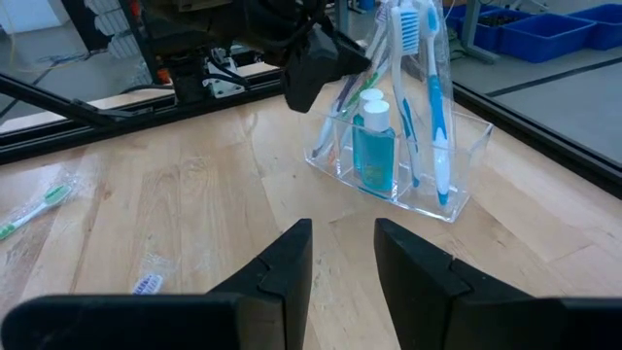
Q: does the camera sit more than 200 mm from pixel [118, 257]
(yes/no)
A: yes
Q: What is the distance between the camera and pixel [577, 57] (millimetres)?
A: ~2502 mm
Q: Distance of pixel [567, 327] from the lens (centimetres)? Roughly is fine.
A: ~3 cm
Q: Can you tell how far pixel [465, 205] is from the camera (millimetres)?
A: ~304 mm
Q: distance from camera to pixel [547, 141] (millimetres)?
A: ~335 mm
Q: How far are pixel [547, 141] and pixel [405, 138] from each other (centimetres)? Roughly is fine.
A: ~17 cm
